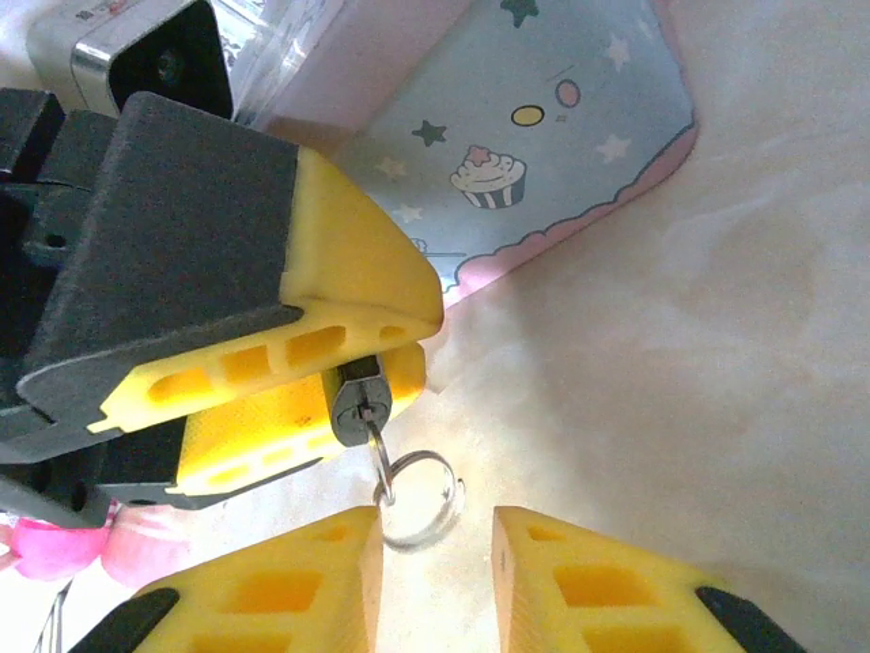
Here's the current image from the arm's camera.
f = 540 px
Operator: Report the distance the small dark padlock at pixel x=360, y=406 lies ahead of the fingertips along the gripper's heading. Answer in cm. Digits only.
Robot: 2.5
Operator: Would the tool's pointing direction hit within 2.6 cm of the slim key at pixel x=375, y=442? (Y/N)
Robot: Y.
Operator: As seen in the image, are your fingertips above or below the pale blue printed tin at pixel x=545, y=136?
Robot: Below.
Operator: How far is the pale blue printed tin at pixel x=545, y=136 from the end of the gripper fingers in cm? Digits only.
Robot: 7.9
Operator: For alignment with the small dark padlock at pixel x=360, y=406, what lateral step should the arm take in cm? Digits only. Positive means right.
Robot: -1.6
